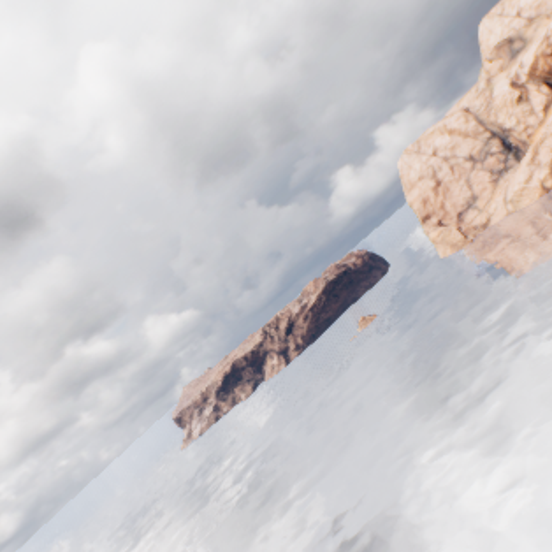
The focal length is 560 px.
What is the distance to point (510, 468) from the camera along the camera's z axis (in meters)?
48.2

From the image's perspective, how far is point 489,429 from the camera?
56481mm

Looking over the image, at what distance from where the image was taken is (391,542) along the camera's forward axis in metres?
50.9

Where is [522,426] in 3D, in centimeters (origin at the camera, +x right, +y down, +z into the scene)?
(2273, 1420, 5268)

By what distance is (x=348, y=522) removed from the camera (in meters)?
60.0

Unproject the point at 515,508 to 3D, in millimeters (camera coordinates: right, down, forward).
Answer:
(18348, 18096, 43010)

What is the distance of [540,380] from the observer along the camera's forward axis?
57961mm

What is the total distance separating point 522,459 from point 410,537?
469 inches

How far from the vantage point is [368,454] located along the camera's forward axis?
72896 millimetres

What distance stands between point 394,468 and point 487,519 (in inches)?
788

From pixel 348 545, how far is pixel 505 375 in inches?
1026

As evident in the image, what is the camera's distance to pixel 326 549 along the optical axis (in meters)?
58.4

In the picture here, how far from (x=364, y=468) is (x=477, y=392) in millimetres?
16555

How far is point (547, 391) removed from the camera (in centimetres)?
5522

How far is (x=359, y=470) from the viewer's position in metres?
70.4

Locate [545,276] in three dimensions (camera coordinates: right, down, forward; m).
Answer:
(37.97, 0.67, 83.10)
